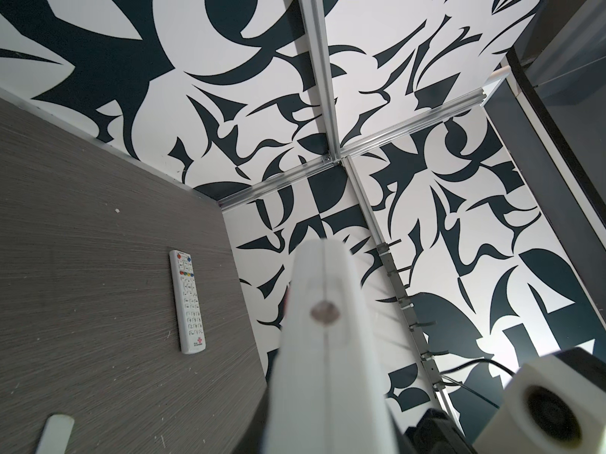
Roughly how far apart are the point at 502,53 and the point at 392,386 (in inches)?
36.74

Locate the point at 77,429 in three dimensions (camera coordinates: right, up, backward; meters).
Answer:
(-0.237, -0.200, -0.296)

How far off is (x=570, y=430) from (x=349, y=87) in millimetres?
614

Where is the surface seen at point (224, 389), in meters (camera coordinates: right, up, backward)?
(-0.158, -0.313, -0.549)

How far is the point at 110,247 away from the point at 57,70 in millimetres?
234

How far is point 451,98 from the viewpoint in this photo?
2.591ft

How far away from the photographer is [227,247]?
2.591 feet

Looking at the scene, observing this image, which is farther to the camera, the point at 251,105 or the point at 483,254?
the point at 483,254

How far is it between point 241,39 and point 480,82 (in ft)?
2.522

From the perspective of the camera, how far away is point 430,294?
749mm

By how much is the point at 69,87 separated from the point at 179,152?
0.719 feet

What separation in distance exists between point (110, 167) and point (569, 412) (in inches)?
23.44

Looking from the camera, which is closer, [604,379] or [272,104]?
[604,379]

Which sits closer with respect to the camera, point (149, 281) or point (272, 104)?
point (149, 281)

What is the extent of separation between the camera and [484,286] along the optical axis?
724 mm

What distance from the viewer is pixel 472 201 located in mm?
766

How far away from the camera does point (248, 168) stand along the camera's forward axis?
30.25 inches

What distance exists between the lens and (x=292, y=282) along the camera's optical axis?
0.213 feet

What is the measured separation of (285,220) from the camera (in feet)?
2.855

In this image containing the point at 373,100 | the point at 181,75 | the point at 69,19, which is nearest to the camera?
the point at 69,19

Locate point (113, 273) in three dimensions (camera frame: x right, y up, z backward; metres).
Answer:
(-0.276, -0.063, -0.396)

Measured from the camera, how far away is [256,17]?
14.92 inches

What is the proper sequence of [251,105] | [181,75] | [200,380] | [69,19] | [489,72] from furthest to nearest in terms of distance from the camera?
[489,72], [251,105], [200,380], [181,75], [69,19]
